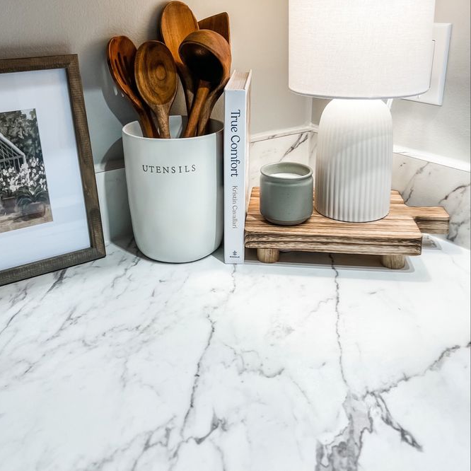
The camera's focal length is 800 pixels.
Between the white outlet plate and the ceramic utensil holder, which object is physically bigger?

the ceramic utensil holder

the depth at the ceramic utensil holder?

1114 mm

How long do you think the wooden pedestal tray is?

289 mm

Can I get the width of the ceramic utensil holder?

134 mm

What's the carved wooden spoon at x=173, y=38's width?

52 mm

